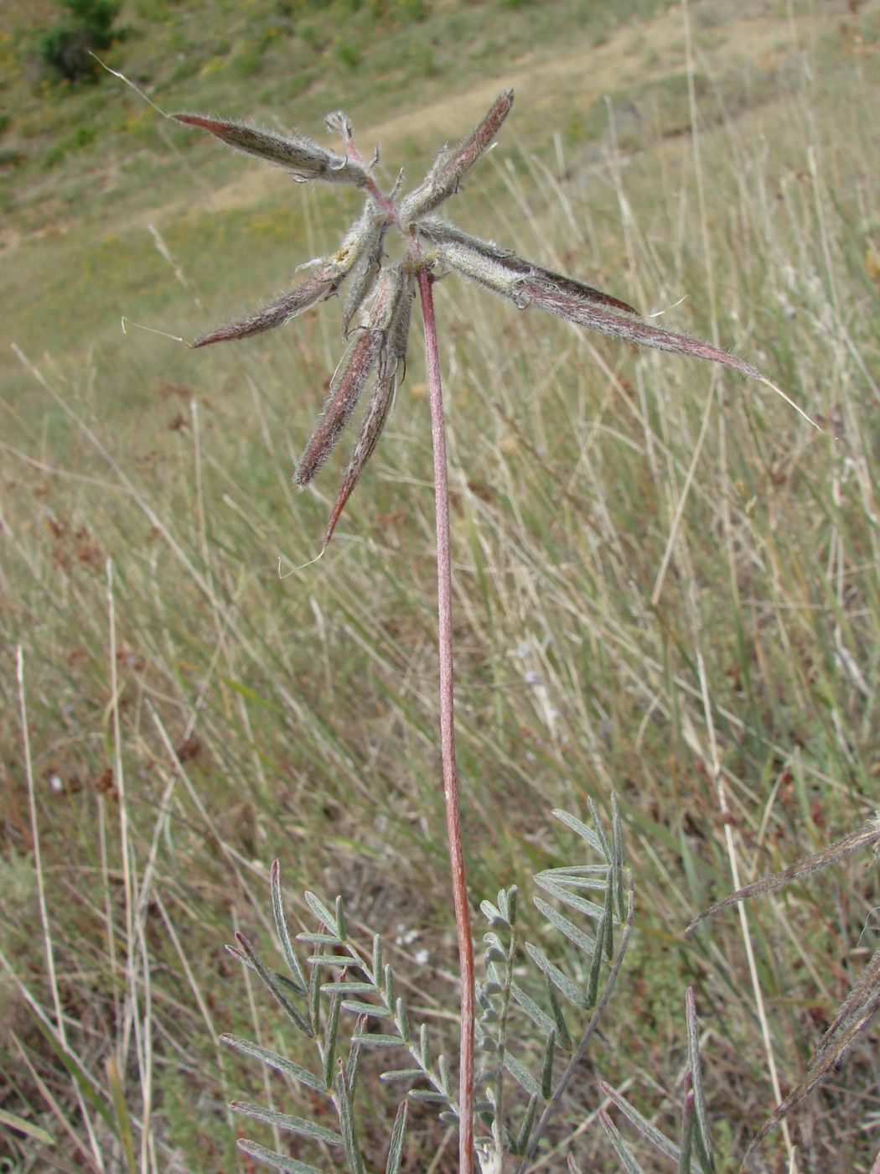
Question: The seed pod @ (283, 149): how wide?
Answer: 0.4 centimetres

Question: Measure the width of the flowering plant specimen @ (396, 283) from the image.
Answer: 7.2 centimetres

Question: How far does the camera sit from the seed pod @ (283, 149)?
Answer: 15.1 centimetres

